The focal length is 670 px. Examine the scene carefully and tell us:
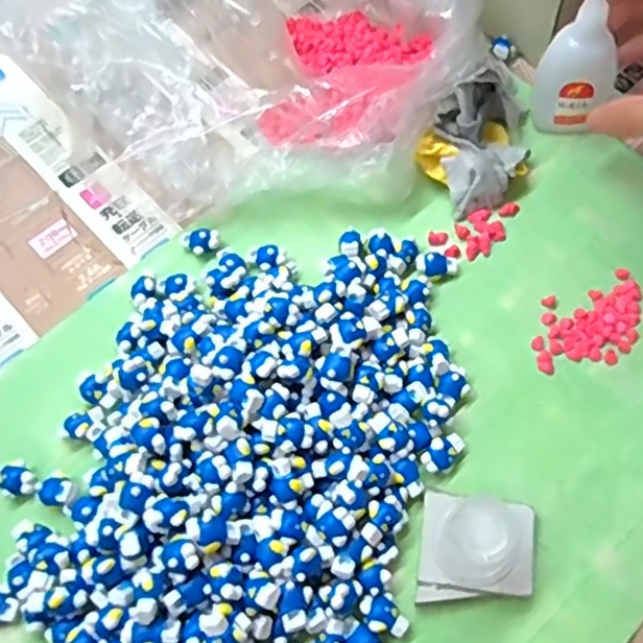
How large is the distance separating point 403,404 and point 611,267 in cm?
14.0

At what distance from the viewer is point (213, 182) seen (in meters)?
0.379

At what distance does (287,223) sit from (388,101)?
0.292ft

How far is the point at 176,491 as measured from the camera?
299mm

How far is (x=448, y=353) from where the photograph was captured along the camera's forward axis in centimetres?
33.3

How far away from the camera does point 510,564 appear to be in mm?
287

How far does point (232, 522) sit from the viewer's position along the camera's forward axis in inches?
11.52

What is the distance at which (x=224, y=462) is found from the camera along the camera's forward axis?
0.964 feet

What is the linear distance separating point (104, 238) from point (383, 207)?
160mm

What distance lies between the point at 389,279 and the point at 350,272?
0.023m

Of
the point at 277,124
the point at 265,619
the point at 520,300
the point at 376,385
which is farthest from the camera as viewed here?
the point at 277,124

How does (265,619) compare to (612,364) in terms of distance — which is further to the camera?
(612,364)

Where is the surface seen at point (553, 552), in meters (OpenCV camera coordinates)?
(0.105, 0.104, 0.294)

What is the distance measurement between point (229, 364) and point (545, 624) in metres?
0.180

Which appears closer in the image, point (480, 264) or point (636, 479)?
point (636, 479)

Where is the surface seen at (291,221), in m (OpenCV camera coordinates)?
(-0.016, -0.057, 0.386)

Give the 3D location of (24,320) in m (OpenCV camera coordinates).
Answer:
(-0.158, -0.001, 0.379)

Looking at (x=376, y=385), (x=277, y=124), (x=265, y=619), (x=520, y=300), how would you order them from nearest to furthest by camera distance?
1. (x=265, y=619)
2. (x=376, y=385)
3. (x=520, y=300)
4. (x=277, y=124)

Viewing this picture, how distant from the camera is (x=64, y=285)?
38.6 cm

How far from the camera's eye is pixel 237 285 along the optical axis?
0.351 meters

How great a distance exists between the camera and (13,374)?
36.4 centimetres

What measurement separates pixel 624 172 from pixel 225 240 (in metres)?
0.233

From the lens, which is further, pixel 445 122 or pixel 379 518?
pixel 445 122
